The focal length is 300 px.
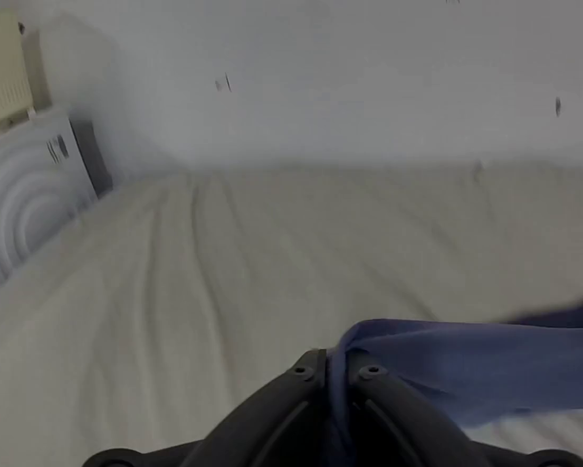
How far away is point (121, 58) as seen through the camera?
2.696 ft

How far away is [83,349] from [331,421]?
0.438 m

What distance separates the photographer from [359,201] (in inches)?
23.26

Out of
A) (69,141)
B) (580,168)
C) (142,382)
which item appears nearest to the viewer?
(142,382)

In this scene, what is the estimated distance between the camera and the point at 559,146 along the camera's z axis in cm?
62.3

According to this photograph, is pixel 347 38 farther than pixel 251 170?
No

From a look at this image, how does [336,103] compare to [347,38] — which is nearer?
[347,38]

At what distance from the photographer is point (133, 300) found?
437mm

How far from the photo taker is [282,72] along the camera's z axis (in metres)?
0.747

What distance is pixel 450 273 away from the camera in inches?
14.98

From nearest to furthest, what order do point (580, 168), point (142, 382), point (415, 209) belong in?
1. point (142, 382)
2. point (415, 209)
3. point (580, 168)

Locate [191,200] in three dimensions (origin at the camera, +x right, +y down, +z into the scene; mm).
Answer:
(-246, -79, 716)

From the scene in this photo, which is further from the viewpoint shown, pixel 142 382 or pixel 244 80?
pixel 244 80

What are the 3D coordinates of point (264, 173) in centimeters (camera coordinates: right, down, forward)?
(-7.6, -16.2, 80.0)

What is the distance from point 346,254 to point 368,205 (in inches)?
6.32

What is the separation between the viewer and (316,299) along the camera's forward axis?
15.32 inches

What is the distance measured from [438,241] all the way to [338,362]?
408 mm

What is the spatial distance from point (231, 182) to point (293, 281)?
1.424 feet

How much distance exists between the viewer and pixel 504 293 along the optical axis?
328 mm

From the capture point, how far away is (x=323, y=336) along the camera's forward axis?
338 millimetres

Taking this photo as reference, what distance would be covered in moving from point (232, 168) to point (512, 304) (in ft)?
2.757

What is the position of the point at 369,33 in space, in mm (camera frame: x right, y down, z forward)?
(183, -507, 631)

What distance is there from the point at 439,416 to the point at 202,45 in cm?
95.9
